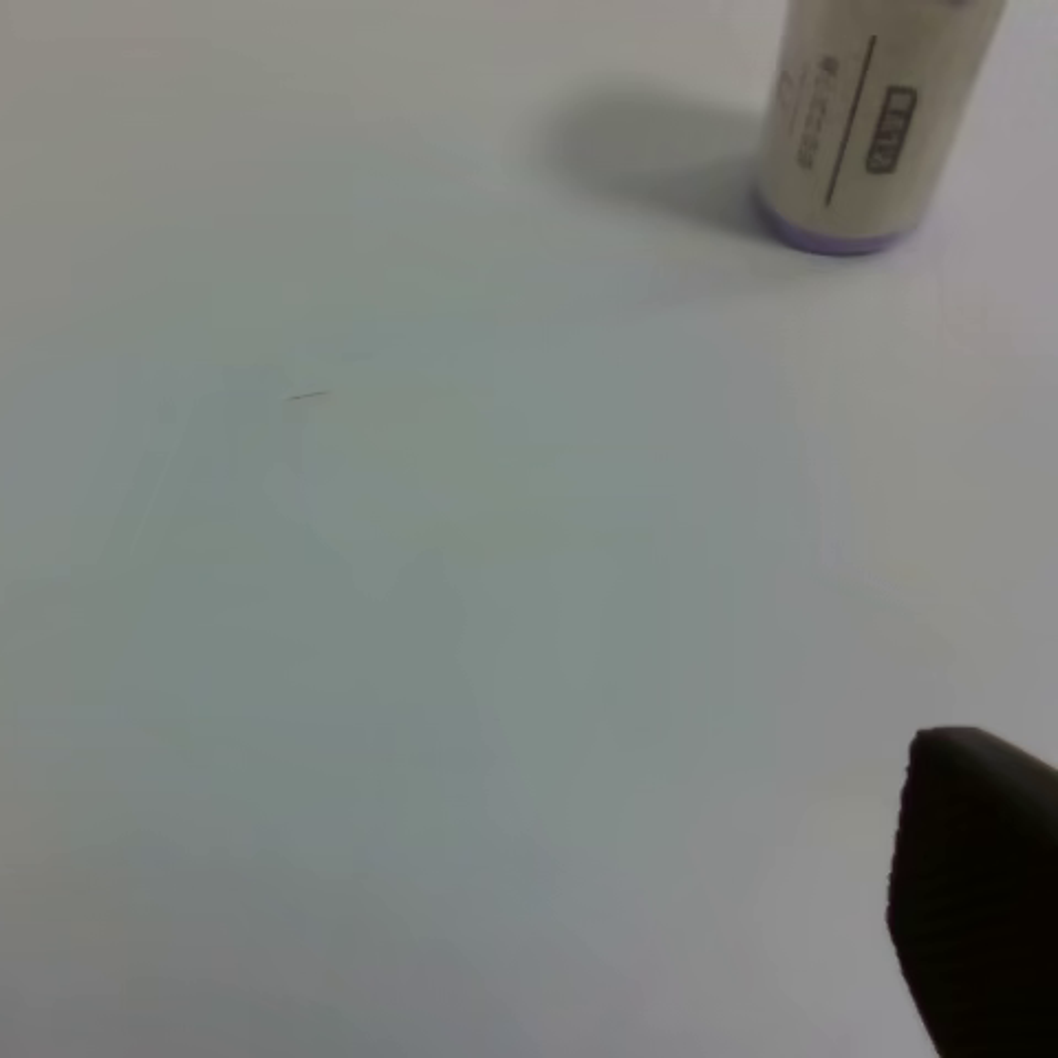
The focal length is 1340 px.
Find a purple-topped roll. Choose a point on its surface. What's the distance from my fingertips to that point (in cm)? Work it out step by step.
Where the fingertips would meet: at (400, 844), depth: about 12.0 cm
Purple-topped roll: at (856, 133), depth: about 44.2 cm
Ahead = object depth - fingertip depth = 44.2 - 12.0 = 32.2 cm
Right of the fingertips: about 15.8 cm
Down from the fingertips: about -15.8 cm
Straight-line distance = sqrt(ahead^2 + right^2 + down^2) = sqrt(32.2^2 + 15.8^2 + (-15.8)^2) = 39.2 cm
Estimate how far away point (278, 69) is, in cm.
55.8
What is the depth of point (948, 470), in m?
0.433
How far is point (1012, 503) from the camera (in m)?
0.425
